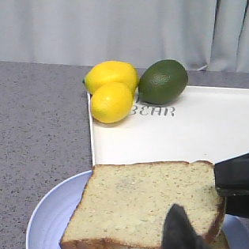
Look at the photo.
(1) is the green fruit seen at [163, 80] thinner than 200 millimetres across
Yes or no?
Solution: yes
